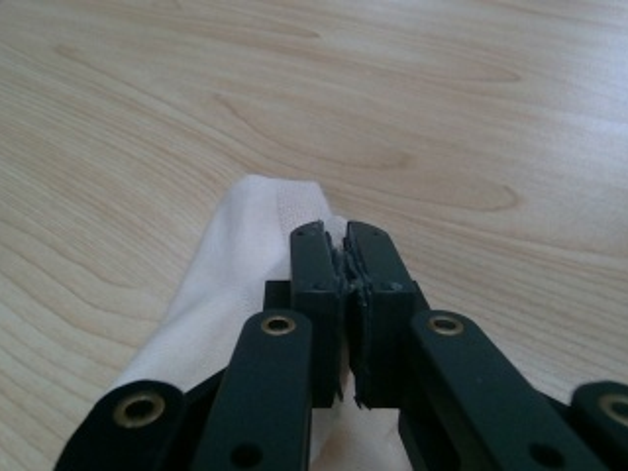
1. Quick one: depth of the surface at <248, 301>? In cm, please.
Maybe 11.0 centimeters.
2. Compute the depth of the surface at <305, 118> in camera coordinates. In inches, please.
7.4 inches.
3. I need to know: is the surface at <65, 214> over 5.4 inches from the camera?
yes
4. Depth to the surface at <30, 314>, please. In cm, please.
About 15.2 centimeters from the camera.
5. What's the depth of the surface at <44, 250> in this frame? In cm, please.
Somewhere near 16.6 centimeters.
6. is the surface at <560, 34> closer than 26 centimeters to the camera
yes
